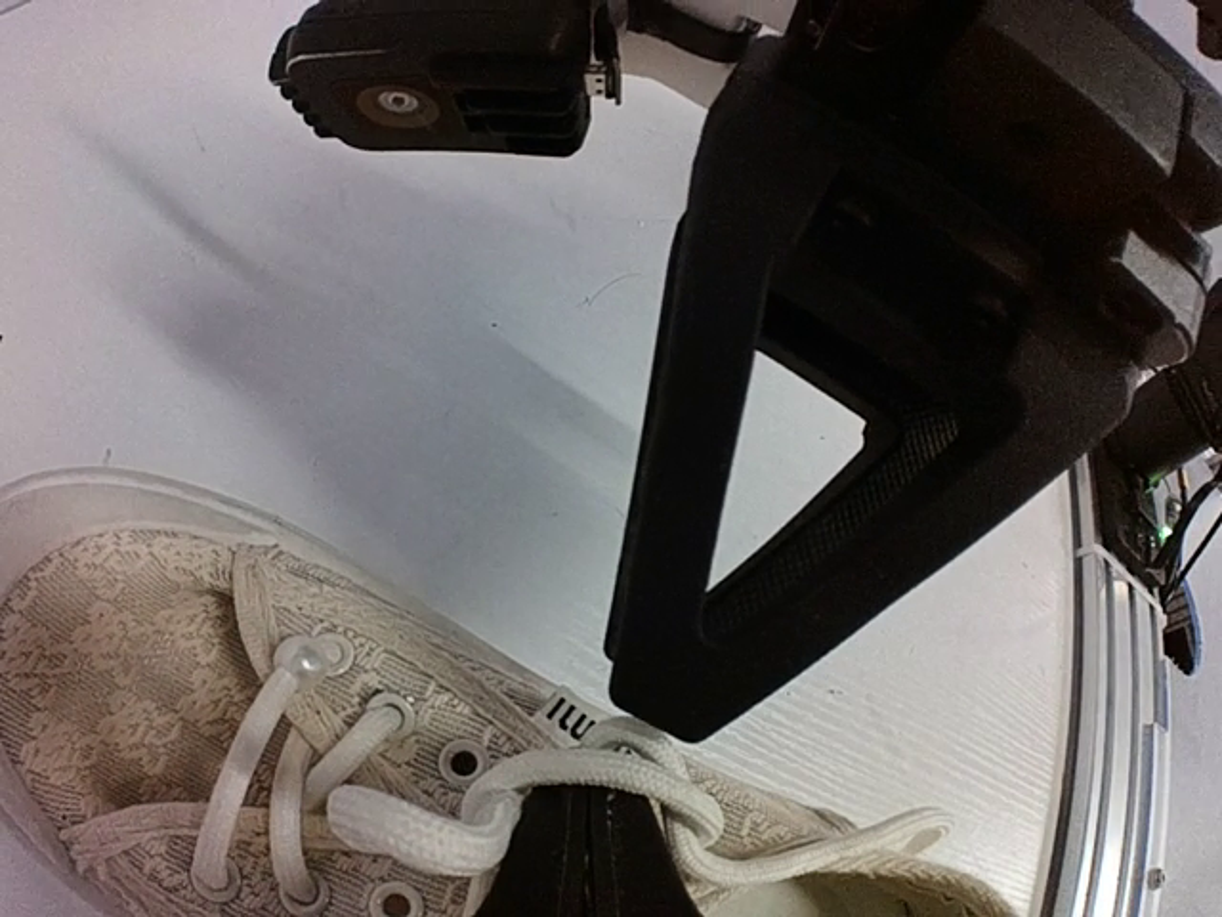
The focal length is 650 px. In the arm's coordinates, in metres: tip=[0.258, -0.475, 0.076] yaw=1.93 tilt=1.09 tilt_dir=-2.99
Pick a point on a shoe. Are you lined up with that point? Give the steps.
Shoe: pixel (249, 730)
Going straight down, the gripper lands at: (495, 797)
Gap right in the picture ≈ -0.055 m
Gap up in the picture ≈ 0.001 m
Picture right, in the arm's axes = (cos(yaw), sin(yaw)) = (cos(1.93), sin(1.93)) = (-0.352, 0.936)
Picture up, in the arm's axes = (-sin(yaw), cos(yaw)) = (-0.936, -0.352)
Move = gap right × picture right + gap up × picture up = -0.055 × (-0.352, 0.936) + 0.001 × (-0.936, -0.352) = (0.018, -0.052) m
Target = tip + move = (0.258, -0.475) + (0.018, -0.052) = (0.276, -0.527) m
Length of the move = √(0.018² + (-0.052)²) = 0.055 m
Lined up (within 0.02 m)? 0.055 ≥ 0.02, so no
